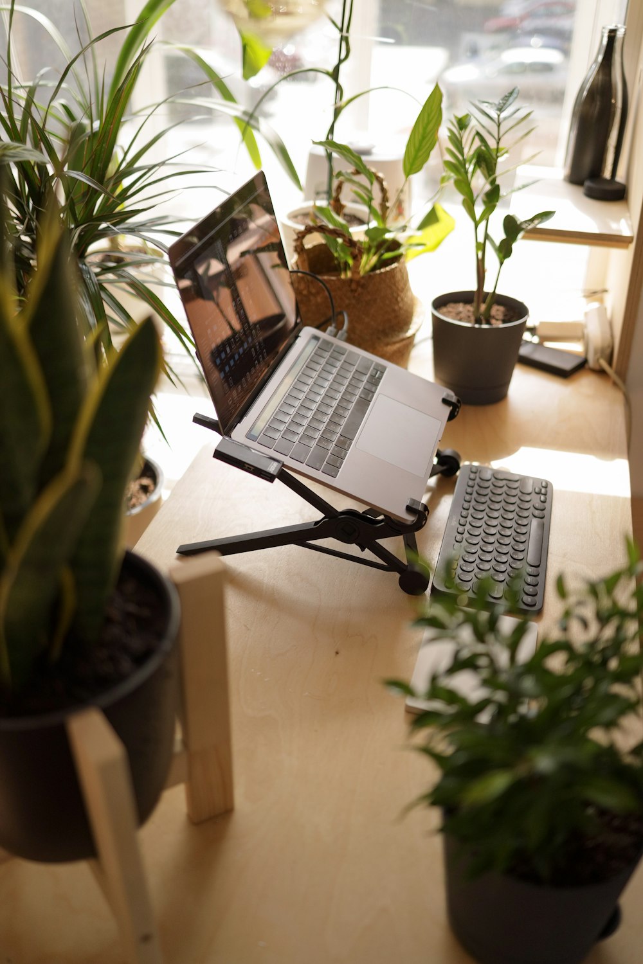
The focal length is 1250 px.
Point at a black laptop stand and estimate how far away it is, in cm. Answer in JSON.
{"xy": [330, 520], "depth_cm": 130.8}
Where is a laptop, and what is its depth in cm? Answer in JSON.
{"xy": [300, 365], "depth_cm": 145.1}
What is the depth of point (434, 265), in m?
2.108
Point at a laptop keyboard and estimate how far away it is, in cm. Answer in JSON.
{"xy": [323, 408], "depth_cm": 139.2}
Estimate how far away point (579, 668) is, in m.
0.927
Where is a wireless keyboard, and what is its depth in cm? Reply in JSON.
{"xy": [498, 536], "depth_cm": 137.2}
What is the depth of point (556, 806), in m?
0.895
